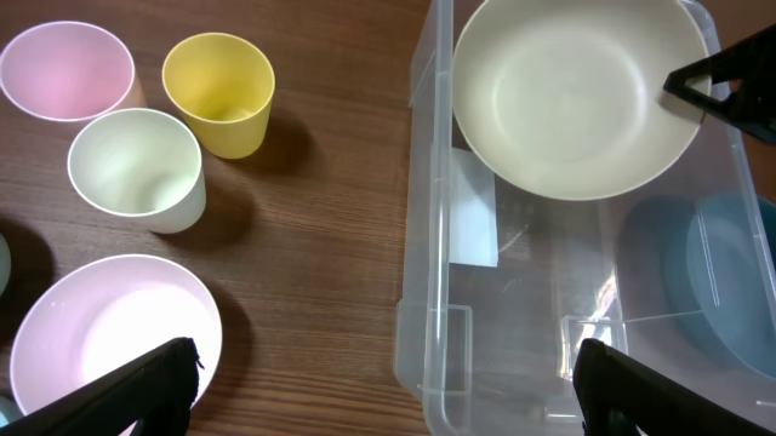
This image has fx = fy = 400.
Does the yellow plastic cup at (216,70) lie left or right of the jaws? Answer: Left, no doubt.
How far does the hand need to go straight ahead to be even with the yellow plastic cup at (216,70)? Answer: About 10.6 in along the axis.
